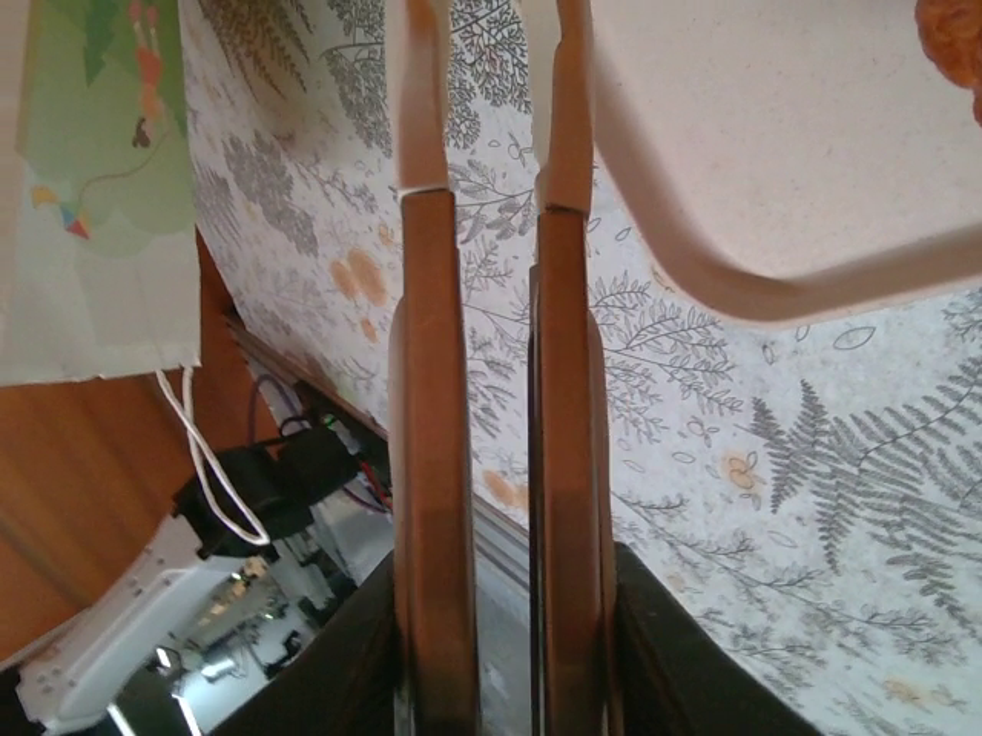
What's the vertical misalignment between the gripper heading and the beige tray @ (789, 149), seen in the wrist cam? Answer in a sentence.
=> In the eye-in-hand camera, the up/down gap between the gripper's aim and the beige tray @ (789, 149) is 0.056 meters up.
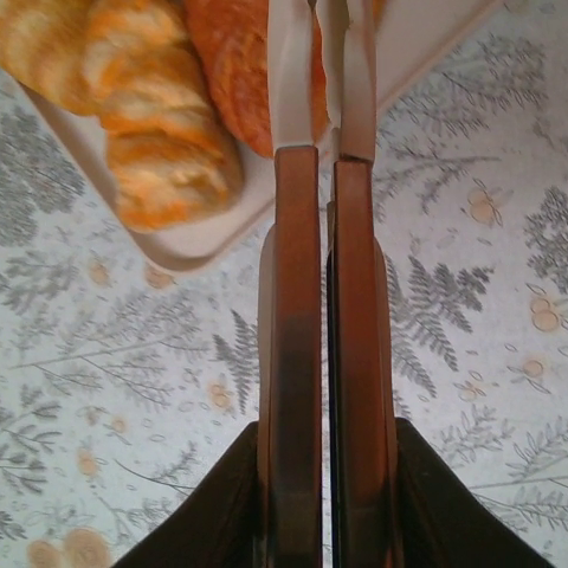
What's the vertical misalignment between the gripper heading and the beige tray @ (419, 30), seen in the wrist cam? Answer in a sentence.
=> In the eye-in-hand camera, the up/down gap between the gripper's aim and the beige tray @ (419, 30) is 0.083 meters up.
